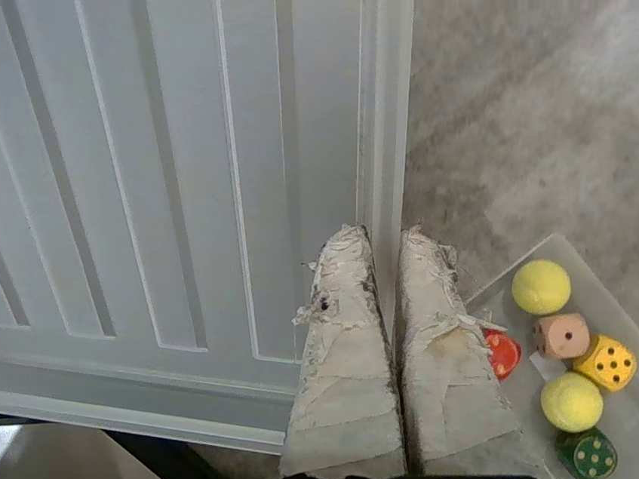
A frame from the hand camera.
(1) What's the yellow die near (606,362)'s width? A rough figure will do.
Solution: 53 millimetres.
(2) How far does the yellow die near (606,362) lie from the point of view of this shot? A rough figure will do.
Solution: 545 millimetres.
